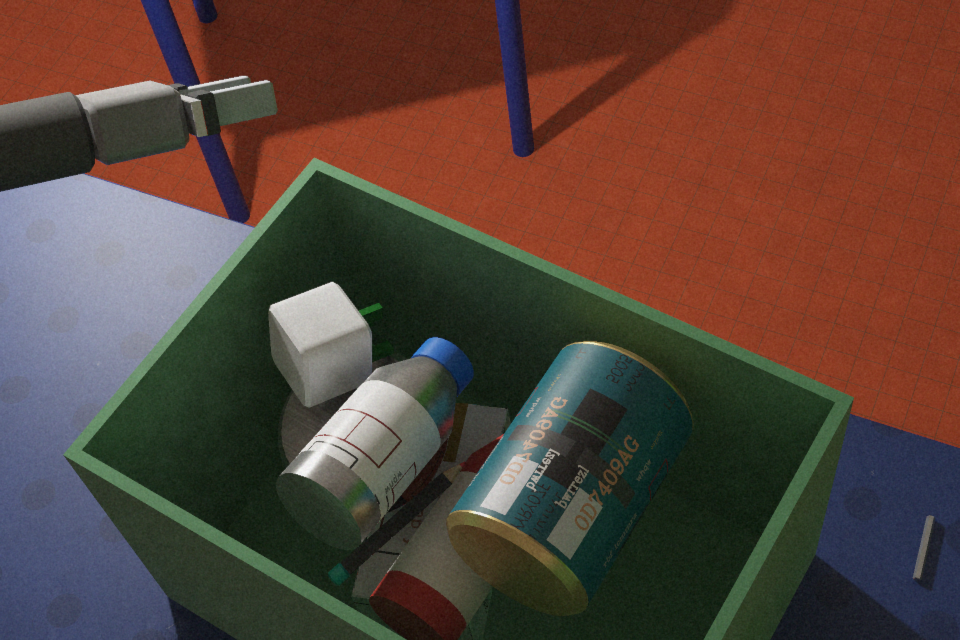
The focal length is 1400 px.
Length of the straight line joining the bottle at (375, 445) and the plug at (324, 343)?
Roughly 6.8 cm in a straight line.
Estimate depth: point (684, 546).
76.9 cm, roughly.
Estimate the distance that separates point (275, 583) and point (314, 227).
About 21.7 cm.
